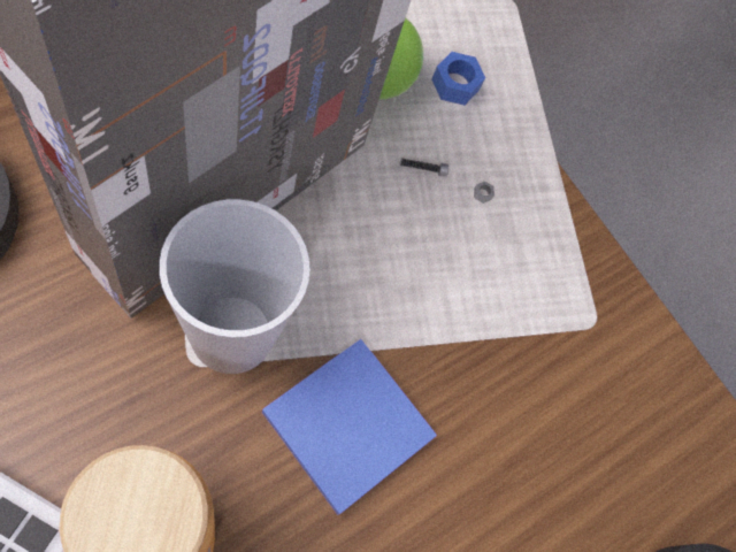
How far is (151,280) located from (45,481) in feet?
0.415

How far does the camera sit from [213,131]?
37.7 cm

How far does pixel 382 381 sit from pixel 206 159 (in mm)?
182

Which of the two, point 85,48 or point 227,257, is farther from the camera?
point 227,257

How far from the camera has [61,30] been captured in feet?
0.812

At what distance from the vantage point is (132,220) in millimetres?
387

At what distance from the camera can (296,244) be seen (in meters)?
0.410

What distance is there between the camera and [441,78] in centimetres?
58.1

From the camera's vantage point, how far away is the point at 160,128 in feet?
1.109

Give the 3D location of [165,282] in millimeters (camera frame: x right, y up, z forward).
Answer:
(-98, -3, 387)

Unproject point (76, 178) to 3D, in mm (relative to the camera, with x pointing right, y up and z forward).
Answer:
(-125, 42, 344)

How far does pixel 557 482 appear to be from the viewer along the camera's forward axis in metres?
0.501

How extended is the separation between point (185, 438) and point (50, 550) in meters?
0.092

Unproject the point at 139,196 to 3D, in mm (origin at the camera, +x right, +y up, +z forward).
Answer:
(-106, 37, 373)

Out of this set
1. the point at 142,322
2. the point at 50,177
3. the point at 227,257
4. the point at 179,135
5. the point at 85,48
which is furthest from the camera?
the point at 142,322

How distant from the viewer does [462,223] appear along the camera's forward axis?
1.827 ft

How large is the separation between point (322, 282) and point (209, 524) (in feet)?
0.687

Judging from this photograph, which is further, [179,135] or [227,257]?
[227,257]

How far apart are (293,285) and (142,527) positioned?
0.493ft

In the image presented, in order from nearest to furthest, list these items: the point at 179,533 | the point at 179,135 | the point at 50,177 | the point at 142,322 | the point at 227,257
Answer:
the point at 179,533 < the point at 179,135 < the point at 50,177 < the point at 227,257 < the point at 142,322

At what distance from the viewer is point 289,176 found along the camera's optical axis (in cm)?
50.1

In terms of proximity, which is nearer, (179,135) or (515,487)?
(179,135)

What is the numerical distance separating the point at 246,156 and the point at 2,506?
0.227 meters
